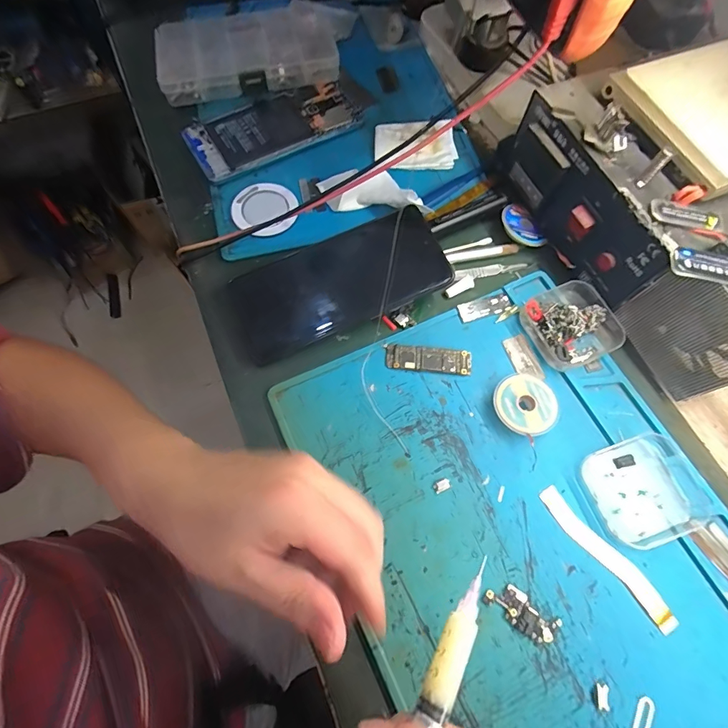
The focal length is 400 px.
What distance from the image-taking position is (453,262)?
33.7 centimetres

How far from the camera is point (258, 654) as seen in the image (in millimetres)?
400

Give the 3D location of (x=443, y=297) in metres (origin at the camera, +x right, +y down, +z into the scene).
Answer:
(0.066, -0.055, 0.331)

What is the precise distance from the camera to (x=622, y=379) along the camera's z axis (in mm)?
301

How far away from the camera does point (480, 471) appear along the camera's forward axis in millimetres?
278

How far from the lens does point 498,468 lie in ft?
0.91

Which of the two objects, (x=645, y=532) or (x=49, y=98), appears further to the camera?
(x=49, y=98)

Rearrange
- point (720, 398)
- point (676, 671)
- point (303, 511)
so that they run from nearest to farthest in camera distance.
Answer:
1. point (303, 511)
2. point (676, 671)
3. point (720, 398)

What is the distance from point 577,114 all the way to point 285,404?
29.4 centimetres

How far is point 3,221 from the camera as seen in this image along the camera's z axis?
3.419 feet

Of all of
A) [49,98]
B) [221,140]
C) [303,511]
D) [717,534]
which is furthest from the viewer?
[49,98]

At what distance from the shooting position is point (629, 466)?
0.28 metres

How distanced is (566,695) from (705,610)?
0.340 ft

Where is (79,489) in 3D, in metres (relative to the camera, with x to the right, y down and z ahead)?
(-0.784, 0.344, 1.100)

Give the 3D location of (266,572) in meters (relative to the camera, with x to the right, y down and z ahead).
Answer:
(-0.046, 0.098, 0.188)

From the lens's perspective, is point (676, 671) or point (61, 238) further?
point (61, 238)

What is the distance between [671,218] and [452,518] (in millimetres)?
236

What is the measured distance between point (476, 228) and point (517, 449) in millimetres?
191

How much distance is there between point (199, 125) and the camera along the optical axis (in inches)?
14.74

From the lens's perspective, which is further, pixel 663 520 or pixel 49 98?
pixel 49 98

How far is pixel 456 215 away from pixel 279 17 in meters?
0.31

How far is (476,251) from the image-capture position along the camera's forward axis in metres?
0.34

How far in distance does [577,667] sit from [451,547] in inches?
3.74
